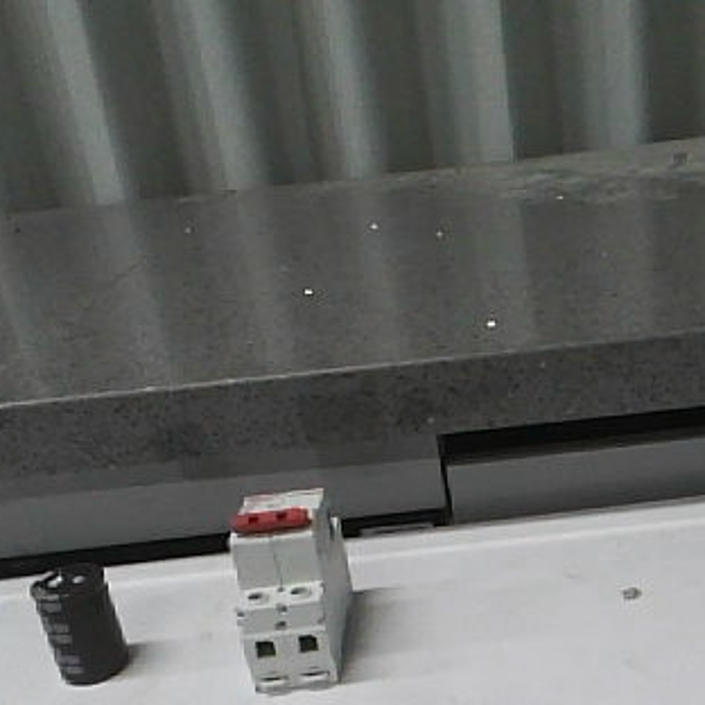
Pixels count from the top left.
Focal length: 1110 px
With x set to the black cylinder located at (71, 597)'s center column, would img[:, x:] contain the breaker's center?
yes

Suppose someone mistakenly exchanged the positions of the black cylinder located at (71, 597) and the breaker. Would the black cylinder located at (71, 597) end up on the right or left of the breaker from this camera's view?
right

